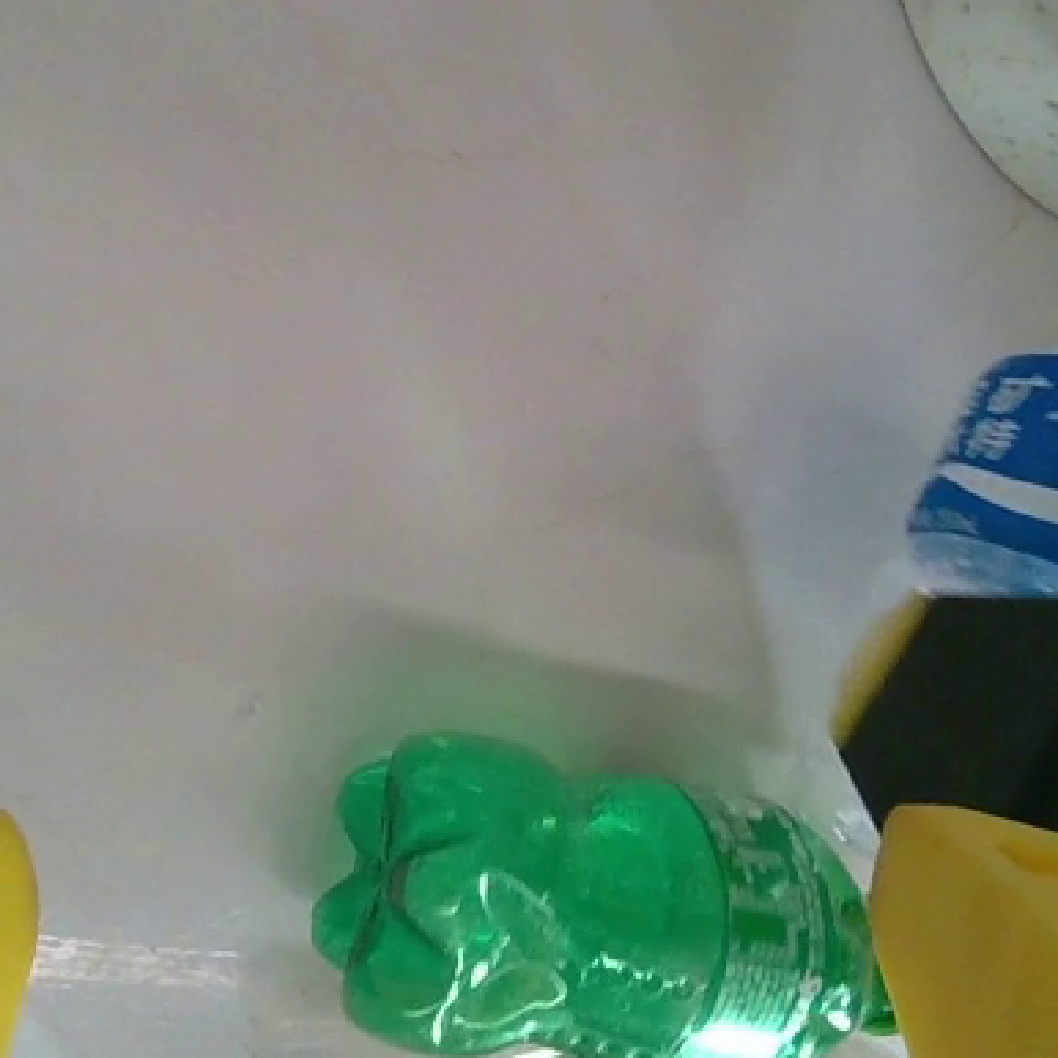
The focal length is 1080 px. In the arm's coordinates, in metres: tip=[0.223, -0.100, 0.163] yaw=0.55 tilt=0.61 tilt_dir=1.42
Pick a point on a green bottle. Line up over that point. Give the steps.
Green bottle: at (598, 933)
Spot straight below the gripper: (170, 637)
Gap right in the picture ≈ 0.069 m
Gap up in the picture ≈ -0.053 m
Picture right, in the arm's axes = (cos(yaw), sin(yaw)) = (cos(0.55), sin(0.55)) = (0.853, 0.523)
Picture up, in the arm's axes = (-sin(yaw), cos(yaw)) = (-0.523, 0.853)
Move = gap right · picture right + gap up · picture up = 0.069 · (0.853, 0.523) + (-0.053) · (-0.523, 0.853) = (0.087, -0.009) m
Goal = tip + move = (0.223, -0.100) + (0.087, -0.009) = (0.310, -0.109) m
Length of the move = √(0.087² + (-0.009)²) = 0.087 m
Lined up already (within 0.02 m)? 0.087 ≥ 0.02, so no
